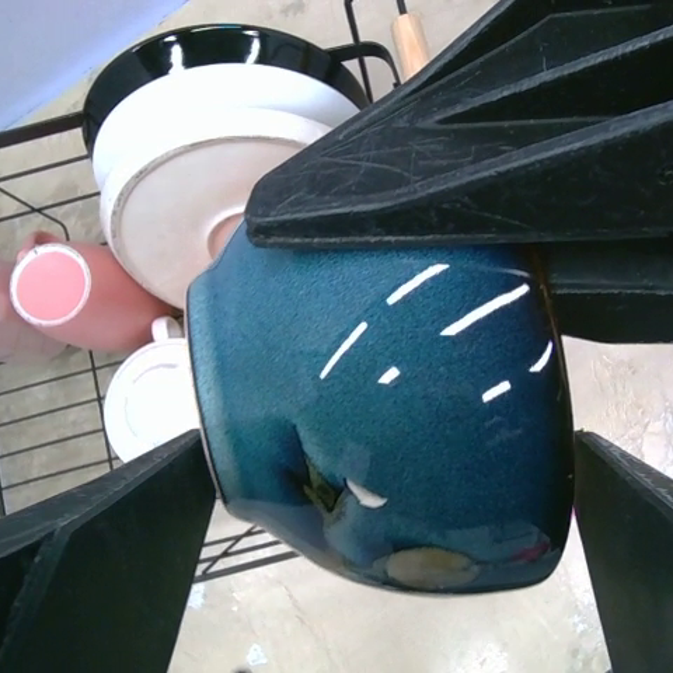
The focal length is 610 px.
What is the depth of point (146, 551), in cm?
10.7
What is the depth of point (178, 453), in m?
0.122
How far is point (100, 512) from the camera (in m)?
0.092
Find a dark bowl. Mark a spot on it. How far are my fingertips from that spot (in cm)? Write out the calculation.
Where the fingertips would meet: pixel (393, 439), depth ≈ 14.8 cm
Dark bowl: pixel (382, 421), depth ≈ 10.6 cm
Ahead = object depth − fingertip depth = 10.6 − 14.8 = -4.2 cm
Right of the fingertips ≈ 0.0 cm
Down from the fingertips ≈ -1.0 cm
Straight-line distance = √(ahead² + right² + down²) = √((-4.2)² + 0.0² + (-1.0)²) = 4.3 cm
